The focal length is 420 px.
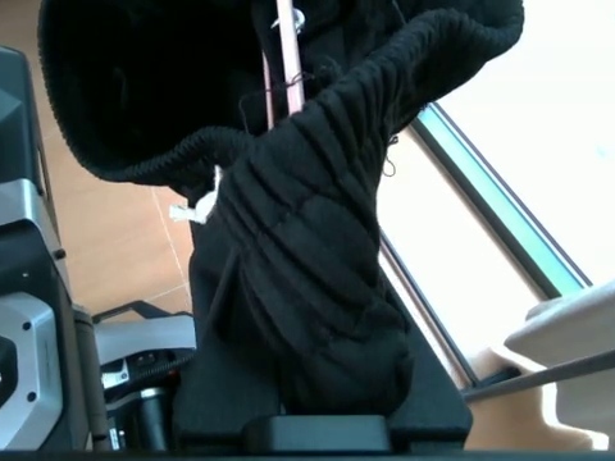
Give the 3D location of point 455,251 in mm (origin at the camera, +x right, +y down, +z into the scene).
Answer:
(468, 68, 1376)

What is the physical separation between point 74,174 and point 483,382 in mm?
1555

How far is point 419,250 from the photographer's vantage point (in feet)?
4.502

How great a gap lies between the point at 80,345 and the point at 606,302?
1040mm

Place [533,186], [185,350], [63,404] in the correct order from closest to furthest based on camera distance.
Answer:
[63,404]
[185,350]
[533,186]

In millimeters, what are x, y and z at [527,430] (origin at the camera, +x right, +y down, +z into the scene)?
(573, 527, 1140)

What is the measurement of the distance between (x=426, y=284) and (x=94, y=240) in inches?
44.45

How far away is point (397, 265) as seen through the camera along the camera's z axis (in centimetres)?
136.2

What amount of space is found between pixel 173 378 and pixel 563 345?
3.253 ft

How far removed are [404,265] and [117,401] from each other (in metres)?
0.909

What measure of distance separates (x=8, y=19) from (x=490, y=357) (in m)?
2.586

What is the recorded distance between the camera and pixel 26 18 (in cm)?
192.6

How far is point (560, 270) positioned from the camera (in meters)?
1.357

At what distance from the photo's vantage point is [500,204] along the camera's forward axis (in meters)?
1.451

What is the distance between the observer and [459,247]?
1381mm

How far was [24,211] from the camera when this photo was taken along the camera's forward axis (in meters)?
0.378

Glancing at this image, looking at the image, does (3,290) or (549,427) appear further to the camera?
(549,427)

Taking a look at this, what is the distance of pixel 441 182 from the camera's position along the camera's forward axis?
148.9cm

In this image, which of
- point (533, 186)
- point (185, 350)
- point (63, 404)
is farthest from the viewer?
point (533, 186)

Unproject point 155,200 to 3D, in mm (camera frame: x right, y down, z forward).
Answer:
(-557, -110, 1462)

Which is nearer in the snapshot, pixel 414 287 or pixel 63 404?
pixel 63 404

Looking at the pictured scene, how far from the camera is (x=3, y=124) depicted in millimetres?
424

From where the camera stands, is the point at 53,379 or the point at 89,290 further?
the point at 89,290
